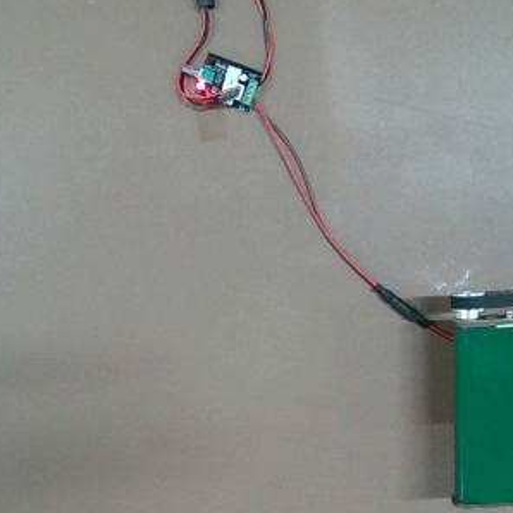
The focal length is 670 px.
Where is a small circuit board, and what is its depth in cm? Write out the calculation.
Location: (221, 74)
Opposite edges: (198, 71), (255, 93)
Size in the image = √((255 − 198)² + (93 − 71)²) = 61 px
Real size ≈ 5.2 cm
Depth = focal length × real size ÷ size in the image = 670 × 5.2 ÷ 61 = 57.1 cm
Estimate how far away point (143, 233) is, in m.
0.586
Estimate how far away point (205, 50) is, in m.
0.563
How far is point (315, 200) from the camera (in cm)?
58.2
